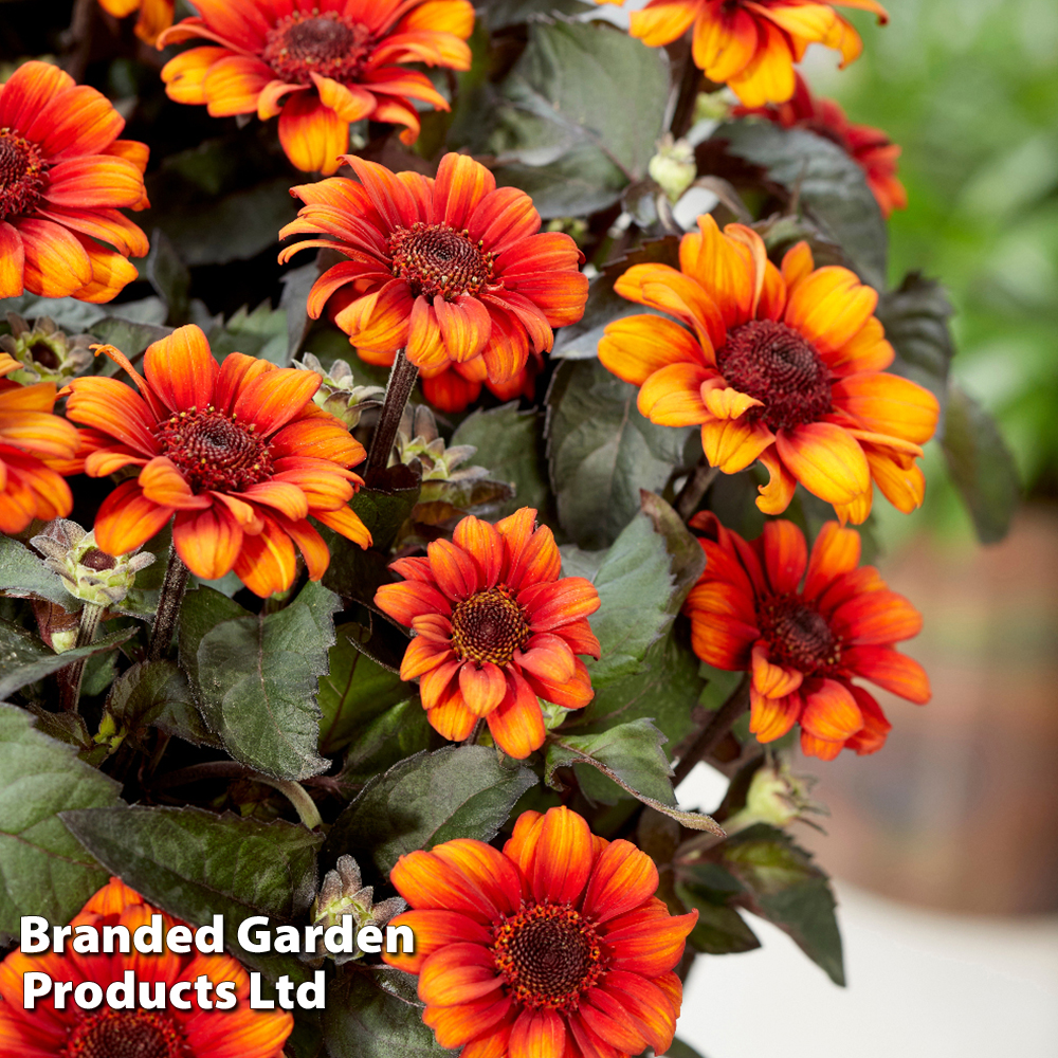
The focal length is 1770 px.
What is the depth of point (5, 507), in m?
0.326
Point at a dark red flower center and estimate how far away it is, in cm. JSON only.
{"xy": [215, 450], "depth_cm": 35.2}
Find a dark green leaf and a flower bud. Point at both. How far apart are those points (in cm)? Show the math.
Dark green leaf: pixel (207, 868), depth ~ 35.7 cm
Flower bud: pixel (88, 563), depth ~ 37.1 cm
Difference in the image plane ~ 6.7 cm
Depth difference = 37.1 - 35.7 = 1.4 cm
Total distance = sqrt(difference in the image plane**2 + depth difference**2) = sqrt(6.7**2 + 1.4**2) = 6.8 cm
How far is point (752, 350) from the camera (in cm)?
42.2
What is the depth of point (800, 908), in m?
0.474
